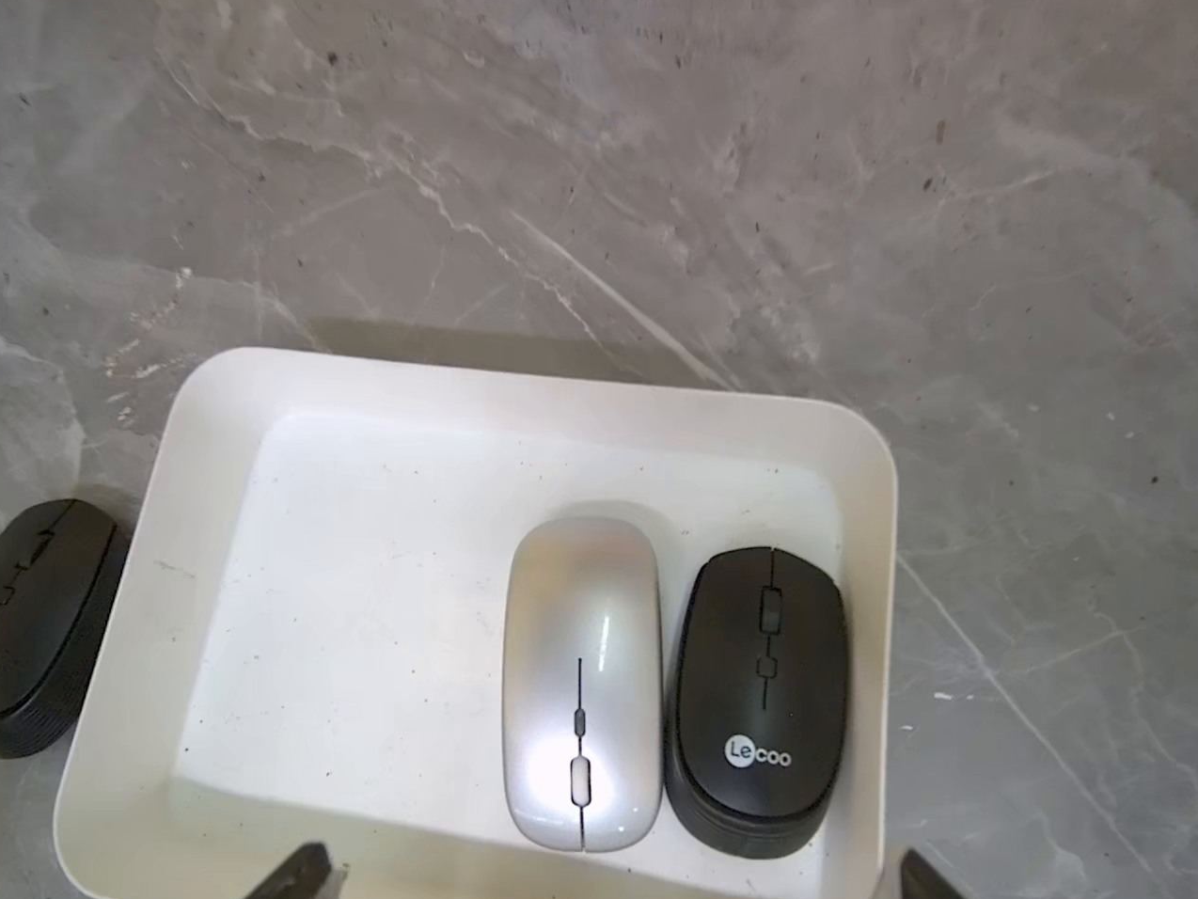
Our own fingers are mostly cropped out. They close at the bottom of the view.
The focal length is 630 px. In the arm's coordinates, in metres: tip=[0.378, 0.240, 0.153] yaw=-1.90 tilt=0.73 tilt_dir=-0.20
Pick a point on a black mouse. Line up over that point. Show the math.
Black mouse: pixel (753, 731)
Where the gripper would land: (627, 778)
Gap right in the picture ≈ 0.040 m
Gap up in the picture ≈ 0.016 m
Picture right, in the arm's axes = (cos(yaw), sin(yaw)) = (cos(-1.90), sin(-1.90)) = (-0.323, -0.946)
Picture up, in the arm's axes = (-sin(yaw), cos(yaw)) = (0.946, -0.323)
Move = gap right · picture right + gap up · picture up = 0.040 · (-0.323, -0.946) + 0.016 · (0.946, -0.323) = (0.002, -0.043) m
Goal = tip + move = (0.378, 0.240) + (0.002, -0.043) = (0.380, 0.197) m
Length of the move = √(0.002² + (-0.043)²) = 0.043 m
Already lined up (within 0.02 m)? 0.043 ≥ 0.02, so no
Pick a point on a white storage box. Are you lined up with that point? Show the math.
White storage box: pixel (295, 680)
Where the gripper would land: (627, 778)
Gap right in the picture ≈ -0.139 m
Gap up in the picture ≈ 0.030 m
Picture right, in the arm's axes = (cos(yaw), sin(yaw)) = (cos(-1.90), sin(-1.90)) = (-0.323, -0.946)
Picture up, in the arm's axes = (-sin(yaw), cos(yaw)) = (0.946, -0.323)
Move = gap right · picture right + gap up · picture up = -0.139 · (-0.323, -0.946) + 0.030 · (0.946, -0.323) = (0.073, 0.122) m
Goal = tip + move = (0.378, 0.240) + (0.073, 0.122) = (0.451, 0.362) m
Length of the move = √(0.073² + 0.122²) = 0.142 m
Lined up (within 0.02 m)? 0.142 ≥ 0.02, so no
